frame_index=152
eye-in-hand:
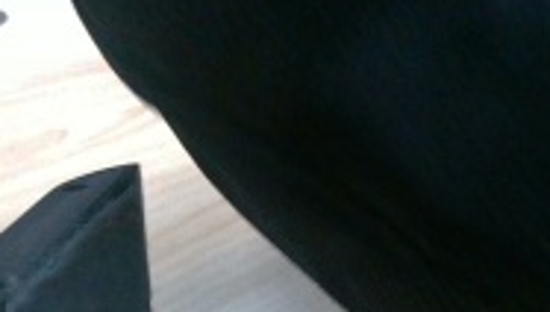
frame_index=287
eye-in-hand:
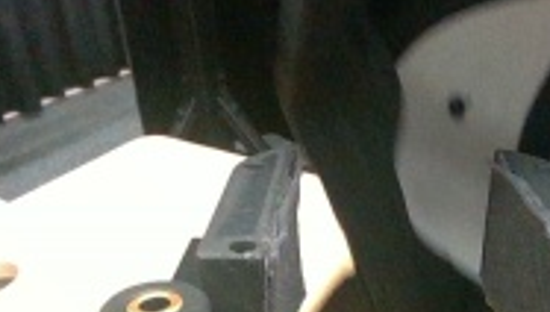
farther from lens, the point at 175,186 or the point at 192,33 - The point at 192,33
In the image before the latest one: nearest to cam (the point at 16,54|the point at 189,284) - The point at 189,284
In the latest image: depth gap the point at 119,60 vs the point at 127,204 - 2.17 metres
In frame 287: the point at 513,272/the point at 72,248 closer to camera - The point at 513,272
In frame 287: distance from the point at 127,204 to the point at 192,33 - 1.01 metres
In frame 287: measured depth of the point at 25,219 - 0.57 metres
